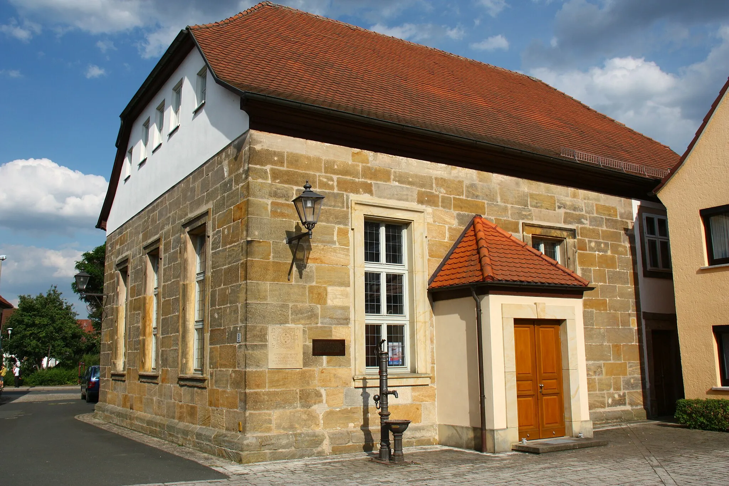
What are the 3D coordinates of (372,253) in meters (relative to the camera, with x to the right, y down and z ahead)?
(0.15, 0.19, 11.39)

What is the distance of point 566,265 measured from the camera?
45.4 feet

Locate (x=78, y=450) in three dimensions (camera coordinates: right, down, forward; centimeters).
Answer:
(-490, 356, 1111)

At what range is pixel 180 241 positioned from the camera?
12797 mm

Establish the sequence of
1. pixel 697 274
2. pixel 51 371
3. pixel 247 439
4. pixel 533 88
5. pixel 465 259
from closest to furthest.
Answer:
pixel 247 439 → pixel 465 259 → pixel 697 274 → pixel 533 88 → pixel 51 371

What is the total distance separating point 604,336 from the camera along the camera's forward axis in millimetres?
13945

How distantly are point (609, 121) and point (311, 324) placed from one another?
13072 millimetres

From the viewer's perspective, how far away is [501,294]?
1042 cm

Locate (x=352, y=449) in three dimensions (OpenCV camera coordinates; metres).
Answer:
(-0.19, 3.22, 10.10)

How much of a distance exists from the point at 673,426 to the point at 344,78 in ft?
31.6

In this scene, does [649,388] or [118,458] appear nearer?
[118,458]

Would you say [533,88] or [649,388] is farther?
[533,88]

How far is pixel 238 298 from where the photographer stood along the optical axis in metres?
9.93

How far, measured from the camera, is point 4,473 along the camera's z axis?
29.4 feet

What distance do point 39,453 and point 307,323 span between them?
5.12m

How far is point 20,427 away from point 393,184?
11157 millimetres

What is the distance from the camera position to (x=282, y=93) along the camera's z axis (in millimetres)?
10391

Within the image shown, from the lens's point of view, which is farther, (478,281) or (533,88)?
(533,88)

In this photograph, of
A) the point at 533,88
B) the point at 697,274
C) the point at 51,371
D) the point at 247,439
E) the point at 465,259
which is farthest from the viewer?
the point at 51,371

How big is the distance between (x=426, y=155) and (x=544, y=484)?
6.37 meters

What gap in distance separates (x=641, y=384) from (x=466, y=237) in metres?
5.92

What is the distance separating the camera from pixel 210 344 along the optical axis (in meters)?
10.8

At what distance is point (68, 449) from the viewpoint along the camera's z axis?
444 inches
